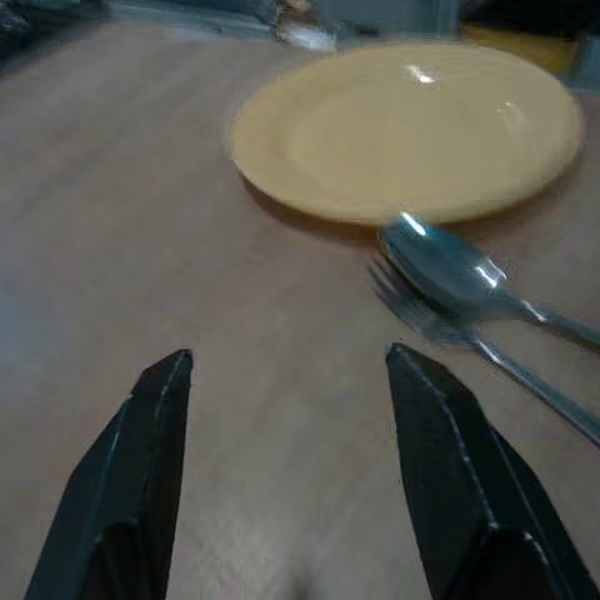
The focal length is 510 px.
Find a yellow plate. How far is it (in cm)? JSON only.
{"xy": [435, 130], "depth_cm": 31.6}
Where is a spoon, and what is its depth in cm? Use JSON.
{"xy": [455, 275], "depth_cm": 22.9}
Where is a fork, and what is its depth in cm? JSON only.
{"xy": [435, 325], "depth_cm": 22.2}
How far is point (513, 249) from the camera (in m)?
0.245
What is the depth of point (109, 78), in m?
0.465
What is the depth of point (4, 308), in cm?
27.9
